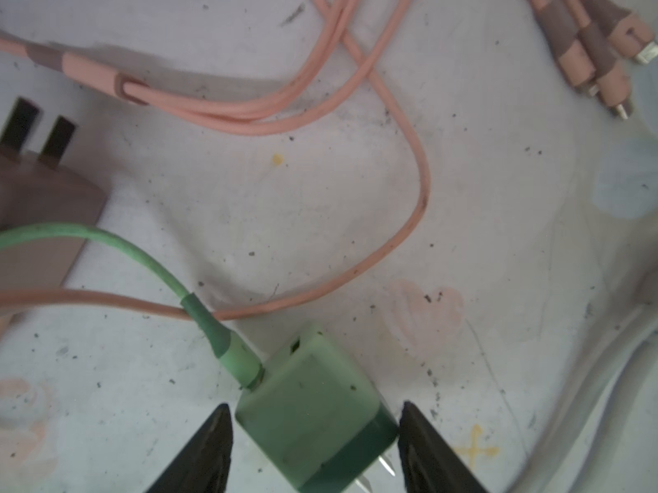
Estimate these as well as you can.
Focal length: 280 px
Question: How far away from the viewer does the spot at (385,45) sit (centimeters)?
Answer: Estimated at 11.1 centimeters.

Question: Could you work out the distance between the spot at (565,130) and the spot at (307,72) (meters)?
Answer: They're about 0.112 meters apart.

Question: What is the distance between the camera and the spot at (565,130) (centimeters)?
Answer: The camera is 12.6 centimeters from the spot at (565,130).

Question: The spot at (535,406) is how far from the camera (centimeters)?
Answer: 13.1 centimeters, roughly.

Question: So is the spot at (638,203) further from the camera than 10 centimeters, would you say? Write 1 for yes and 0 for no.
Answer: 1

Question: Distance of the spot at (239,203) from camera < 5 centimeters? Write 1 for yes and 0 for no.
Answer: 0

